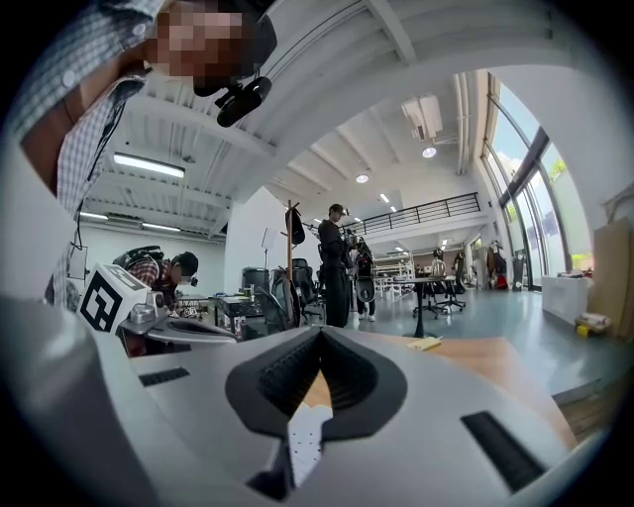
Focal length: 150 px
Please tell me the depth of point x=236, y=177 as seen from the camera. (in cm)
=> It's 236.6cm away.
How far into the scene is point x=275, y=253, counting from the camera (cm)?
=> That's 386.7cm.
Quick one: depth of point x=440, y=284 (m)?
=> 2.156m.
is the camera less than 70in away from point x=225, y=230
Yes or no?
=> No
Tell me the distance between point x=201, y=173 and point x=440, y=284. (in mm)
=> Roughly 4683mm in a straight line.
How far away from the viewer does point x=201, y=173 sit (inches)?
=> Looks like 82.4in.
